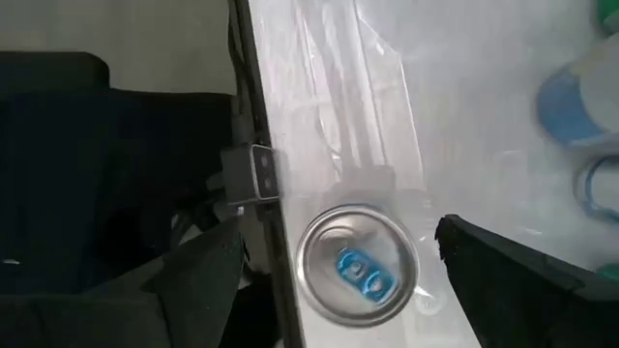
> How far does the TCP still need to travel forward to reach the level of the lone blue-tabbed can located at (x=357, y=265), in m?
roughly 0.111 m
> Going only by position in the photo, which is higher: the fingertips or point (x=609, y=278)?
the fingertips
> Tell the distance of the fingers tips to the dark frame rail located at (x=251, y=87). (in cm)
roughly 21.2 cm
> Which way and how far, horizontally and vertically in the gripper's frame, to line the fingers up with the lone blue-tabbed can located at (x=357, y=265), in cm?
2.3 cm to the right and 9.9 cm down
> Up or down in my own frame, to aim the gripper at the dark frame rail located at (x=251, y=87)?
up
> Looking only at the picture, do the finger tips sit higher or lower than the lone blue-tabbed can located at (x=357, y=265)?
higher
